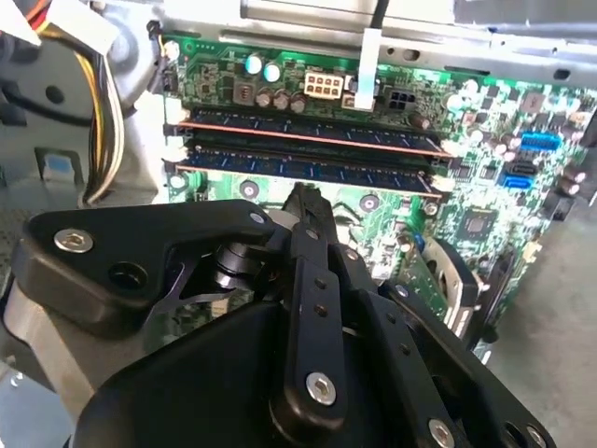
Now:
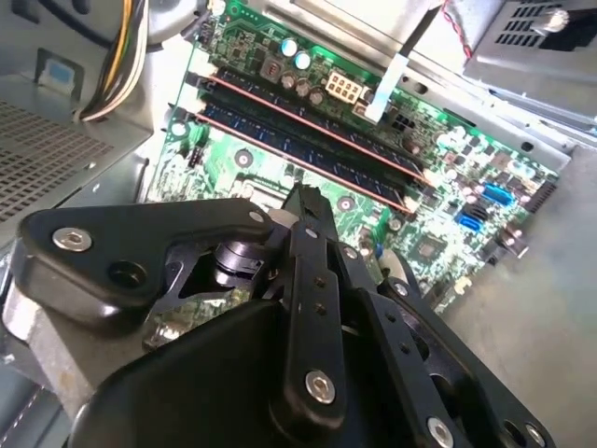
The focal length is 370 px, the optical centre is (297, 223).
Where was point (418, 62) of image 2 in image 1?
[399, 27]
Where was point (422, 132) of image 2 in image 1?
[427, 101]
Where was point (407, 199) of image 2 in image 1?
[435, 178]
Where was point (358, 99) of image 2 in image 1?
[343, 91]
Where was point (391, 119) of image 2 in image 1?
[387, 101]
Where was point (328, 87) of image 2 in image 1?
[307, 90]
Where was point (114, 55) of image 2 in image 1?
[96, 131]
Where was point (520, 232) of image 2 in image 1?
[583, 175]
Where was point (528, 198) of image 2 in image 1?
[581, 133]
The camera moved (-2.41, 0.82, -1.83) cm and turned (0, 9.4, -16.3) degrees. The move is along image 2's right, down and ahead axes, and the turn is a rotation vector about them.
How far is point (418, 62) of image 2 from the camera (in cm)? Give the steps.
In image 1: (399, 27)
Lens distortion: small
With the camera's turn undone = (399, 27) rotated by (0, -9.4, 16.3) degrees = (385, 62)
Disparity in x = 385 - 418 = -33 px
Pixels from centre = 385 - 297 = 88 px
Depth = (focal length × move right - pixels from centre × move ahead) / disparity = (370 × (-2.41) - 88 × (-1.83)) / (-33) = (-891.7 - (-161.04)) / (-33) = -730.66 / (-33) = 22.1 cm
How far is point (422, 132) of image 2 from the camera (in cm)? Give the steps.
In image 1: (427, 101)
Lens distortion: small
With the camera's turn undone = (427, 101) rotated by (0, -9.4, 16.3) degrees = (390, 138)
Disparity in x = 390 - 422 = -32 px
Pixels from centre = 390 - 297 = 93 px
Depth = (focal length × move right - pixels from centre × move ahead) / disparity = (370 × (-2.41) - 93 × (-1.83)) / (-32) = (-891.7 - (-170.19)) / (-32) = -721.51 / (-32) = 22.5 cm
